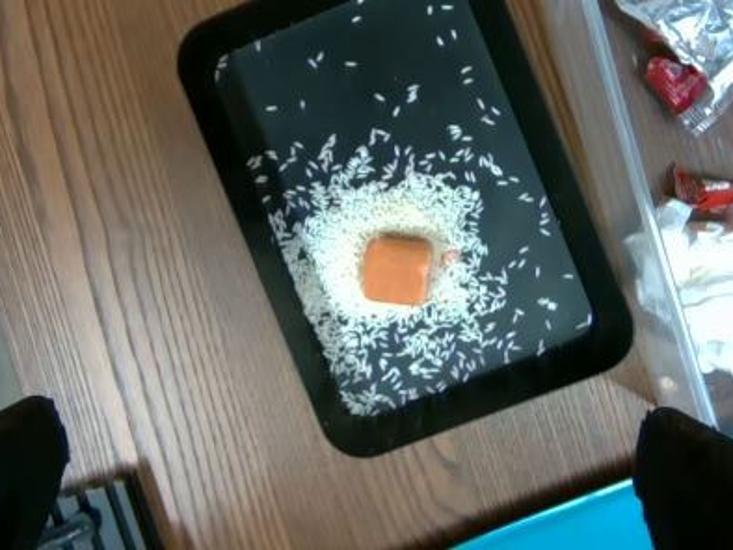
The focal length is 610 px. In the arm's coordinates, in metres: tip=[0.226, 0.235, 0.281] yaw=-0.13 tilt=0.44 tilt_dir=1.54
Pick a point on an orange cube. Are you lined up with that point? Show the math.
Orange cube: pixel (397, 261)
Where the gripper would land: (369, 266)
Offset right in the image ≈ 0.016 m
Offset up in the image ≈ 0.003 m
Image right, in the arm's axes = (cos(yaw), sin(yaw)) = (cos(-0.13), sin(-0.13)) = (0.992, -0.130)
Image up, in the arm's axes = (-sin(yaw), cos(yaw)) = (0.130, 0.992)
Move = offset right · image right + offset up · image up = 0.016 · (0.992, -0.130) + 0.003 · (0.130, 0.992) = (0.016, 0.001) m
Goal = tip + move = (0.226, 0.235) + (0.016, 0.001) = (0.242, 0.236) m
Distance to move = √(0.016² + 0.001²) = 0.016 m
Lined up (within 0.02 m)? 0.016 < 0.02, so yes
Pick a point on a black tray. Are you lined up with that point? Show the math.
Black tray: pixel (285, 21)
Where the gripper would land: (369, 266)
Offset right in the image ≈ -0.054 m
Offset up in the image ≈ 0.150 m
Image right, in the arm's axes = (cos(yaw), sin(yaw)) = (cos(-0.13), sin(-0.13)) = (0.992, -0.130)
Image up, in the arm's axes = (-sin(yaw), cos(yaw)) = (0.130, 0.992)
Move = offset right · image right + offset up · image up = -0.054 · (0.992, -0.130) + 0.150 · (0.130, 0.992) = (-0.034, 0.156) m
Goal = tip + move = (0.226, 0.235) + (-0.034, 0.156) = (0.192, 0.391) m
Distance to move = √((-0.034)² + 0.156²) = 0.160 m
Lined up (within 0.02 m)? 0.160 ≥ 0.02, so no
